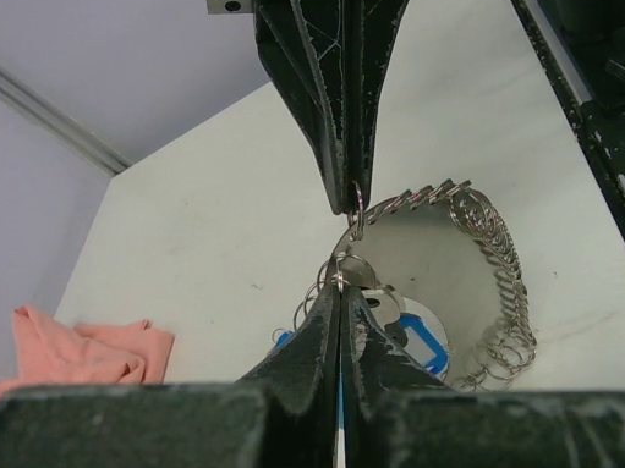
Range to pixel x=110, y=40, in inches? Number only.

28.8

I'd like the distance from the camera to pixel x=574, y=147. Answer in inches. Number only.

13.2

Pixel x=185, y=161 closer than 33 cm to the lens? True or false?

false

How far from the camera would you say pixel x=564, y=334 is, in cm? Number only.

27.1

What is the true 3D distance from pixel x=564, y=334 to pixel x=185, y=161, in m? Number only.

0.590

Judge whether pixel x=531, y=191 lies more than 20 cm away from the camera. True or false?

true

